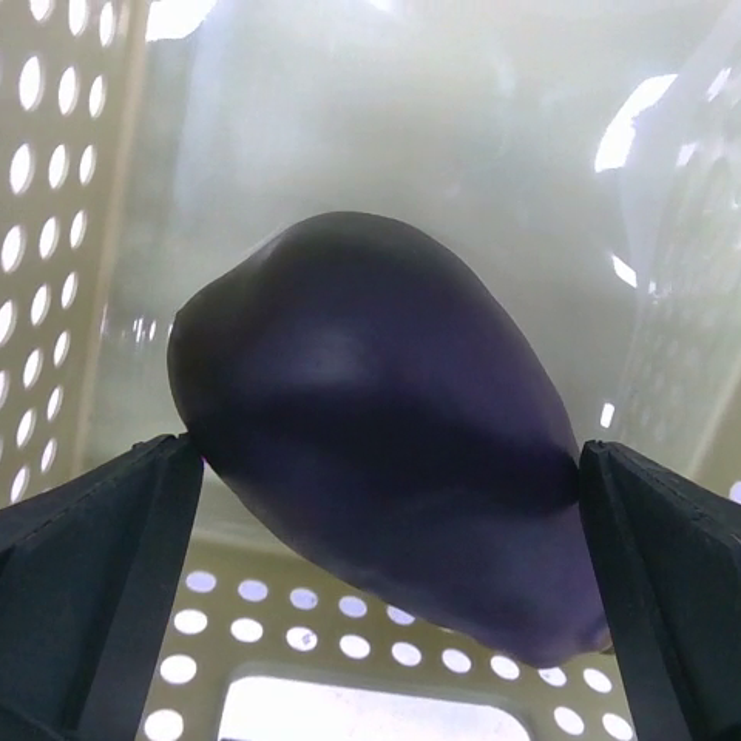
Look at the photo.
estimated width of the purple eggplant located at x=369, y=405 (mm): 63
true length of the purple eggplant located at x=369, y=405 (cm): 11.5
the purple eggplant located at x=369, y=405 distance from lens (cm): 12.0
